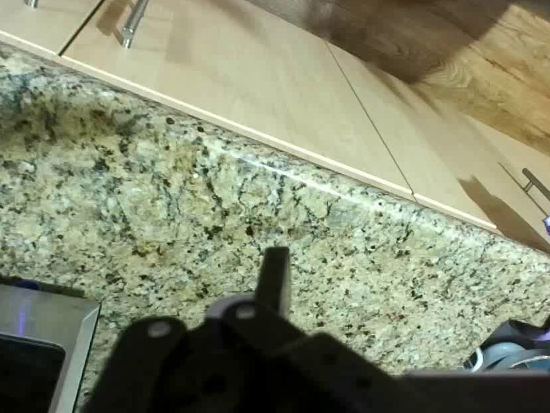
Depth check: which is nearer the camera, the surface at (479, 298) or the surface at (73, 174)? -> The surface at (73, 174)
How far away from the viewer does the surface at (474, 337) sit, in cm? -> 60.6 centimeters
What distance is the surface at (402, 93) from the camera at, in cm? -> 111.6 centimeters
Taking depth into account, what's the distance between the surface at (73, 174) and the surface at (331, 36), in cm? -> 96.6 centimeters
